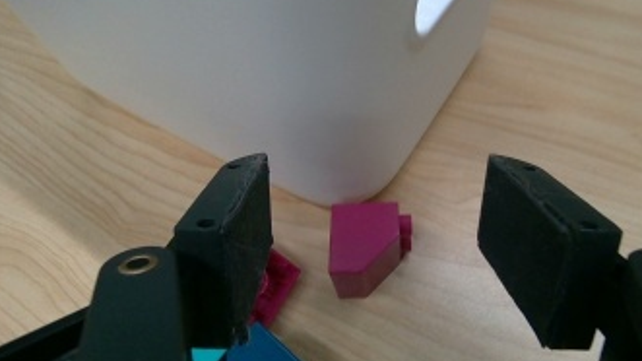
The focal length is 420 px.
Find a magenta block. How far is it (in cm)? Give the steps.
Pixel: (367, 249)
Endpoints: (369, 202), (369, 294)
Span in pixels = 294 - 202 = 92 px
Real span ~ 4.0 cm
Depth = focal length * real span / span in pixels = 420 * 4.0 / 92 = 18.3 cm
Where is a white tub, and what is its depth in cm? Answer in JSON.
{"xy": [243, 47], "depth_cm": 12.9}
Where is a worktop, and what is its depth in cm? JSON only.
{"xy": [611, 57], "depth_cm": 25.3}
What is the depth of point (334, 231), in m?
0.176
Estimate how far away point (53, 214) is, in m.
0.239
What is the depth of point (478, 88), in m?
0.251
